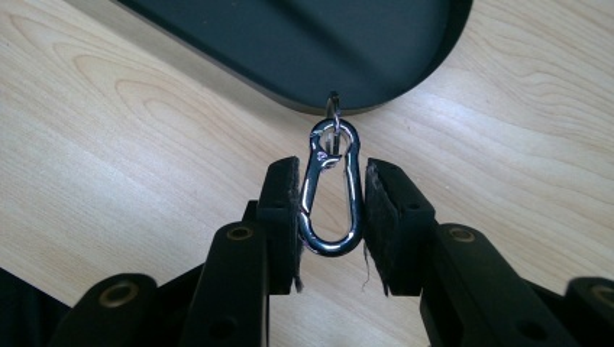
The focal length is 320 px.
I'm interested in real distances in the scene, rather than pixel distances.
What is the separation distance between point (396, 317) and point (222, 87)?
0.190m

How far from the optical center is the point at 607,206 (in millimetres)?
214

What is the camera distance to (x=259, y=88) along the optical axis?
0.184 m

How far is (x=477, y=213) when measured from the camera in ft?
0.689

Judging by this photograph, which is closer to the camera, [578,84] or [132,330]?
[132,330]

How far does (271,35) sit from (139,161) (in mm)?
116

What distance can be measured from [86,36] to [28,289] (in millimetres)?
168

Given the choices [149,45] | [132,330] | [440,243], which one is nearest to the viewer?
[132,330]

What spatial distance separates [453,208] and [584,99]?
0.379ft

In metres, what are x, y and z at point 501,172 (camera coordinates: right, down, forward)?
(0.132, -0.001, 0.210)

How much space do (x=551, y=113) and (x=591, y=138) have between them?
33 mm

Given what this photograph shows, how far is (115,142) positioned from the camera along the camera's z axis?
0.200m

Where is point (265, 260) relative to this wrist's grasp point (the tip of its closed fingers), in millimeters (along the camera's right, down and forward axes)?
(-17, 10, -47)

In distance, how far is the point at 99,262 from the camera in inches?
7.92

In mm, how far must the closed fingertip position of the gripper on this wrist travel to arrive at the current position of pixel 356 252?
108

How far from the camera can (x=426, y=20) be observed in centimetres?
20.2

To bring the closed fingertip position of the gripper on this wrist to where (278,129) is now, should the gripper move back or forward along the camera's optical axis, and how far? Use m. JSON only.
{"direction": "forward", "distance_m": 0.091}

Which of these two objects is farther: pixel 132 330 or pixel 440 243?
pixel 440 243

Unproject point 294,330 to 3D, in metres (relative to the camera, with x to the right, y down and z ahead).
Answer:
(-0.007, 0.104, 0.208)

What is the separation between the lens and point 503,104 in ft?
0.683

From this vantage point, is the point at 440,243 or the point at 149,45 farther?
the point at 149,45

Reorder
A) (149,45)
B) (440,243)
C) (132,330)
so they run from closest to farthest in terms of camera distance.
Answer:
(132,330), (440,243), (149,45)

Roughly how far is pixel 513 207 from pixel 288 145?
0.515 feet

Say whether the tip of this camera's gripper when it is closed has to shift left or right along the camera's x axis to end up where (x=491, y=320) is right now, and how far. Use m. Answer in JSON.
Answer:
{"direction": "right", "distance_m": 0.021}

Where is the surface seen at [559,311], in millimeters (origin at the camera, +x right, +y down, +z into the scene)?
(52, 28, 64)

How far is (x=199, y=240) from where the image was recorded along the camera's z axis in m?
0.203

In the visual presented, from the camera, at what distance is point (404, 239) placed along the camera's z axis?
0.251ft
